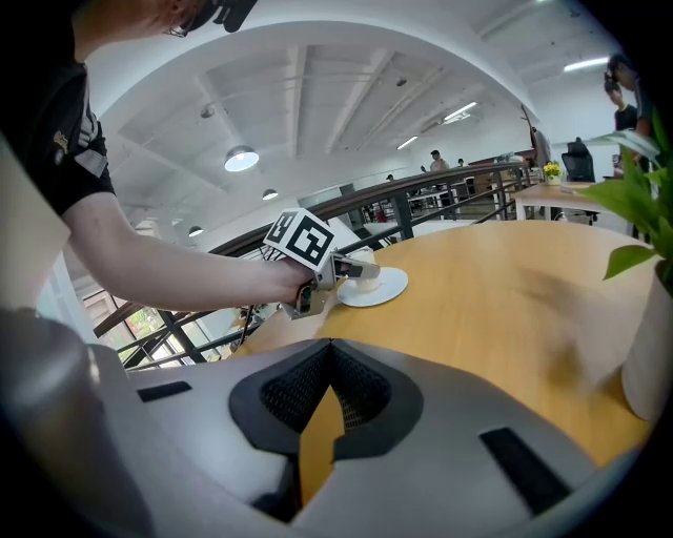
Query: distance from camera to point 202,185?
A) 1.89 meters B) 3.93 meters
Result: B
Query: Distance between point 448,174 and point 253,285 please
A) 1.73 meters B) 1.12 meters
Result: B
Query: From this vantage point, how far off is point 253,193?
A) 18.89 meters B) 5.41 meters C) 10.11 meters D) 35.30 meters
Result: B
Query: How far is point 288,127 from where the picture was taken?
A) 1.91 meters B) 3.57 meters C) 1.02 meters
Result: B
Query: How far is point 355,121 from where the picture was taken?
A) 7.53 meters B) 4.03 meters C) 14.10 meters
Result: B
